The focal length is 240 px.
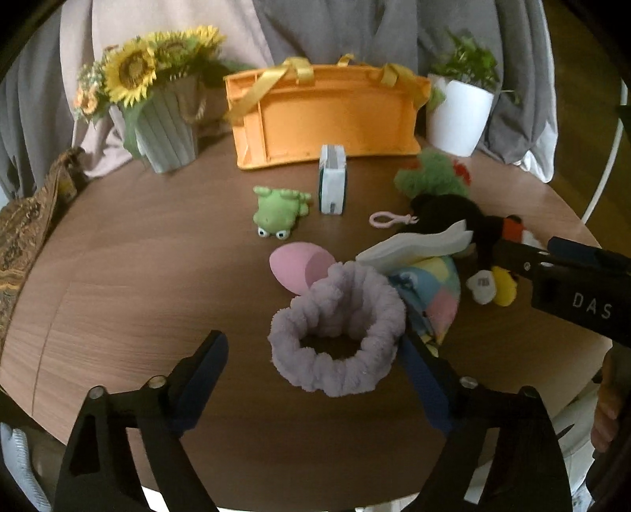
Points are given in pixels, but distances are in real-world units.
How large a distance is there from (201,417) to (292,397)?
6.1cm

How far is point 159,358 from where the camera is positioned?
0.144 meters

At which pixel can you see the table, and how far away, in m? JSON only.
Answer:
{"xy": [138, 276], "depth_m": 0.196}

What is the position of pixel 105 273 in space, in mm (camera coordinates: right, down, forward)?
(-236, 7, 201)

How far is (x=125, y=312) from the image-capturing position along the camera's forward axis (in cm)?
16.8

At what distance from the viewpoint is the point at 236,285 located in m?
0.188

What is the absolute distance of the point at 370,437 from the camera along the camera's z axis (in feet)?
0.372

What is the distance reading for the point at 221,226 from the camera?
0.238 metres

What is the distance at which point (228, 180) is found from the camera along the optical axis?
30.4 centimetres

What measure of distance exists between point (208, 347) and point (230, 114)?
0.953 ft

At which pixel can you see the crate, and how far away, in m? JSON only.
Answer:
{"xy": [327, 118], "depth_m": 0.280}

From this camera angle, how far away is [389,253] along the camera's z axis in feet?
0.438

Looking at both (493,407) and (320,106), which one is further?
(320,106)

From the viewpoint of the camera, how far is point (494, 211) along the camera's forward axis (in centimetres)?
25.8

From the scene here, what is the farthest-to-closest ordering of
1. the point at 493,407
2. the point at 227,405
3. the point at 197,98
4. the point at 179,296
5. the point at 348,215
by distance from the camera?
the point at 197,98, the point at 348,215, the point at 179,296, the point at 227,405, the point at 493,407

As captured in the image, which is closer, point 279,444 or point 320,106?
point 279,444

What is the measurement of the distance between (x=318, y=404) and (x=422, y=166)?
23.4 centimetres

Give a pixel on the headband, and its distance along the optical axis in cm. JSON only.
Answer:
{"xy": [335, 335], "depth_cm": 14.3}

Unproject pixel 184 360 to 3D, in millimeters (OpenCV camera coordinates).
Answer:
(-49, 36, 79)

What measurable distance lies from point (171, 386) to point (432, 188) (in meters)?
0.265
